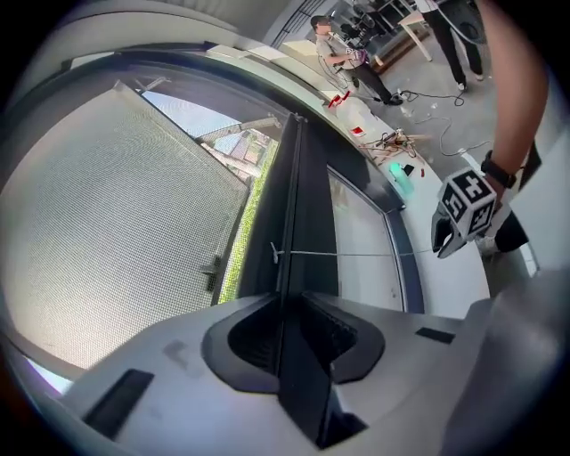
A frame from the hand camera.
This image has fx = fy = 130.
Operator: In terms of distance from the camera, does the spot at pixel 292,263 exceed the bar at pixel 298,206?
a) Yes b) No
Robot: b
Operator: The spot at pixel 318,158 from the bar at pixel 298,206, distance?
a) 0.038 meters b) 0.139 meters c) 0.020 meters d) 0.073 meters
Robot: b
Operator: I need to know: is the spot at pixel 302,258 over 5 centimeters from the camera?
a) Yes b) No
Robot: a
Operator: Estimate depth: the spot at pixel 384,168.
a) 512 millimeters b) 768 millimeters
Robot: b
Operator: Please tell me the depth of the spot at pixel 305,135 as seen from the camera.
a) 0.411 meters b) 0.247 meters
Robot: b
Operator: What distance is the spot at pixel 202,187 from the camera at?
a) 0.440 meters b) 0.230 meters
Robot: a
